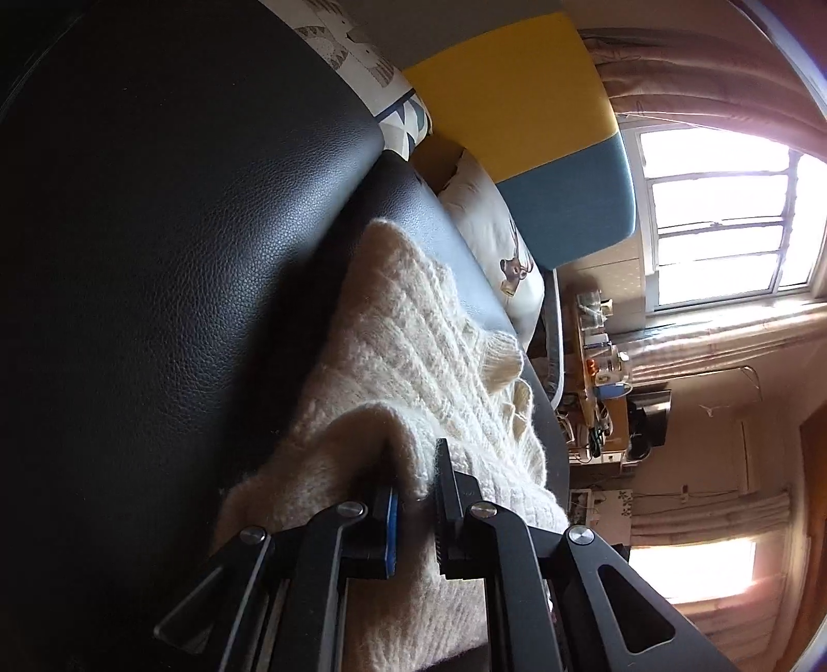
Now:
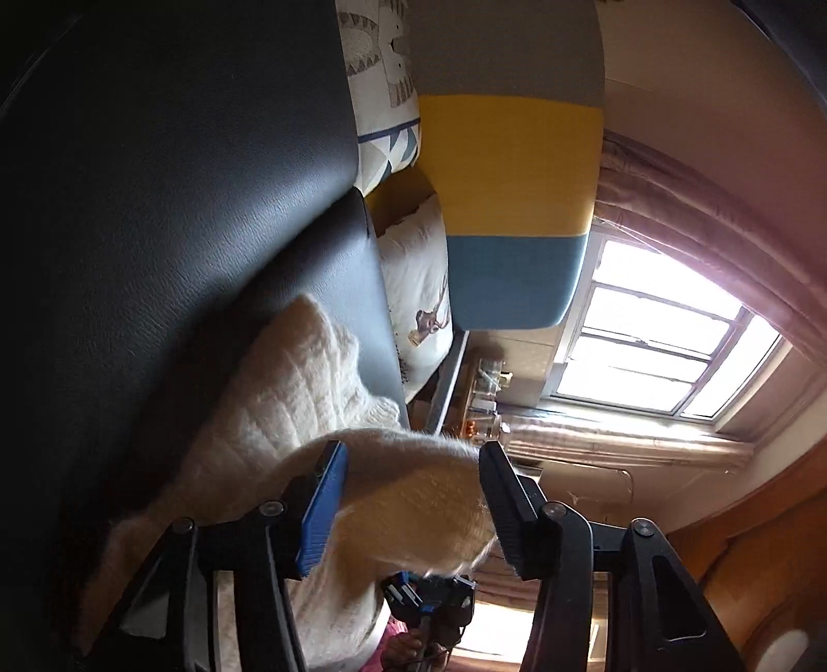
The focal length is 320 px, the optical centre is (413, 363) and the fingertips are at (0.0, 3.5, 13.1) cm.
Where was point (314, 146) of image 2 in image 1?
[335, 125]
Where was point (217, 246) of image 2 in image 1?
[279, 218]
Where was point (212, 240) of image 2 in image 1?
[271, 216]
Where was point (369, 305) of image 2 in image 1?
[452, 249]
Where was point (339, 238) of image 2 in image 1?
[397, 191]
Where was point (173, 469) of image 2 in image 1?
[289, 414]
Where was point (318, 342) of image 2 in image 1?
[405, 254]
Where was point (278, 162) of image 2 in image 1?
[307, 143]
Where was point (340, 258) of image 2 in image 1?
[406, 206]
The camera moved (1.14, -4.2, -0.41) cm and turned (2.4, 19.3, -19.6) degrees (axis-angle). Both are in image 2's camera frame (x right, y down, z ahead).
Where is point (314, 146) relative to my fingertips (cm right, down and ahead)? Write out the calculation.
Same point in image 1: (335, 125)
Lens distortion: too large to triangulate
Depth ≈ 17.5 cm
Right of the camera ≈ -6.8 cm
Down from the camera ≈ -14.9 cm
From the fingertips = (right, down, depth) - fingertips = (-6.8, -14.9, 17.5) - (0.0, 3.5, 13.1) = (-6.8, -18.4, 4.4) cm
Is that point where the fingertips would close? no
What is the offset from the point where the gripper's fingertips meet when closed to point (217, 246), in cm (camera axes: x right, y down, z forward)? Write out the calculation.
Same point in image 1: (279, 218)
Lens distortion: too large to triangulate
Depth ≈ 12.9 cm
Right of the camera ≈ -9.7 cm
Down from the camera ≈ -5.8 cm
From the fingertips = (right, down, depth) - fingertips = (-9.7, -5.8, 12.9) - (0.0, 3.5, 13.1) = (-9.7, -9.3, -0.2) cm
Is that point where the fingertips would close? no
